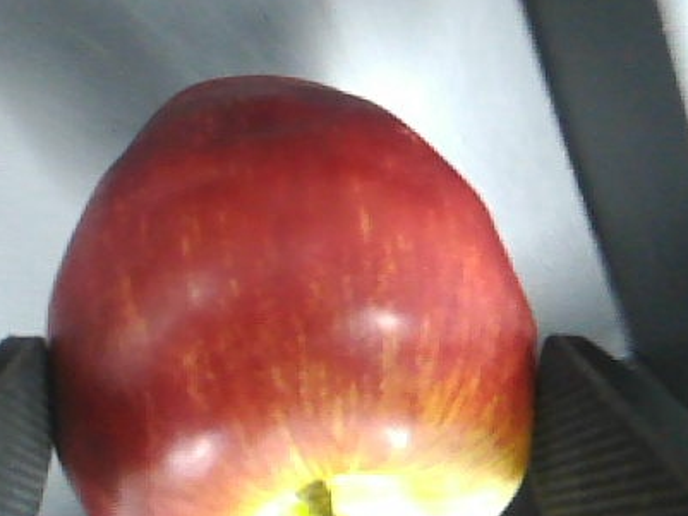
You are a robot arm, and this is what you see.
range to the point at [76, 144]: 18.9 centimeters
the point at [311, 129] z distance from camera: 11.4 centimeters
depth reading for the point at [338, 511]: 11.1 centimeters
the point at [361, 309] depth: 10.2 centimeters
